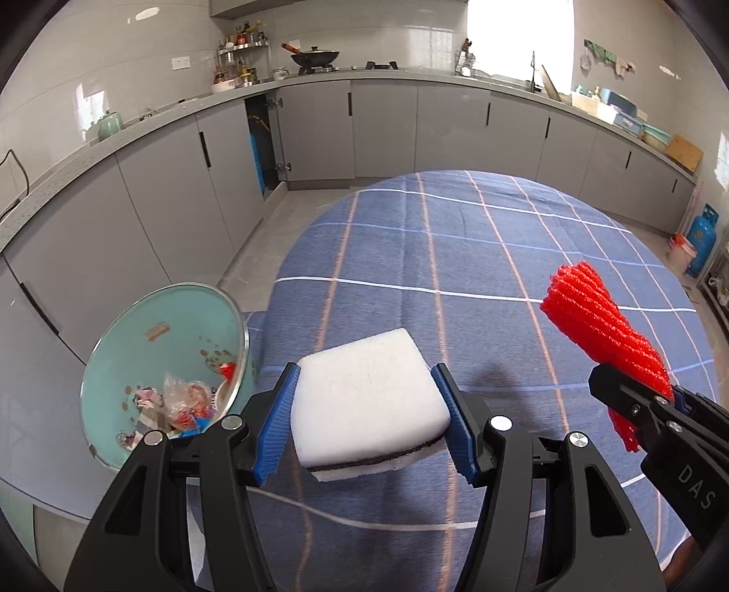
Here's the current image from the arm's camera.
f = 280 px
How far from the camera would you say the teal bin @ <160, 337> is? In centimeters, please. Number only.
29.6
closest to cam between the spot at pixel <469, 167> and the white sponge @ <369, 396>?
white sponge @ <369, 396>
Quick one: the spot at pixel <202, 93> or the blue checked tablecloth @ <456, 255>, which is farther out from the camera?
spot at pixel <202, 93>
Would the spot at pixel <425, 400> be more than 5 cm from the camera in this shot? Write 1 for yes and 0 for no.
1
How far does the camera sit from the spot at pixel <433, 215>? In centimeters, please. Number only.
33.2
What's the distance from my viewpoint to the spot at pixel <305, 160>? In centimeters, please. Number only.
161.9
